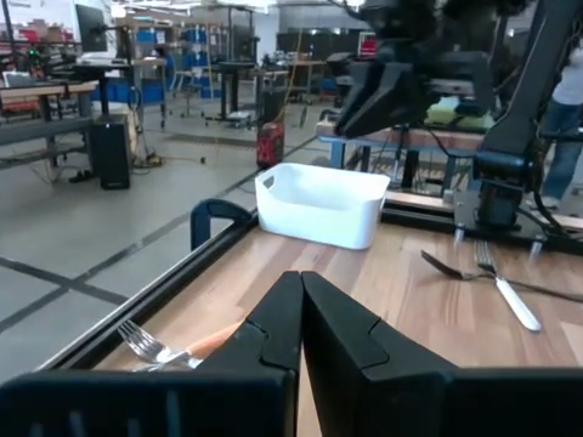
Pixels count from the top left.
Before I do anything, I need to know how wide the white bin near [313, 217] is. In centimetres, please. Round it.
Approximately 18 cm
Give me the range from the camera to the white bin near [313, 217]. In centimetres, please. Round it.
Approximately 58 cm
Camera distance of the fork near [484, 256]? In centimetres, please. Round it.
Approximately 57 cm
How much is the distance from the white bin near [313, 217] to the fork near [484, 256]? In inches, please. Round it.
Approximately 10 in
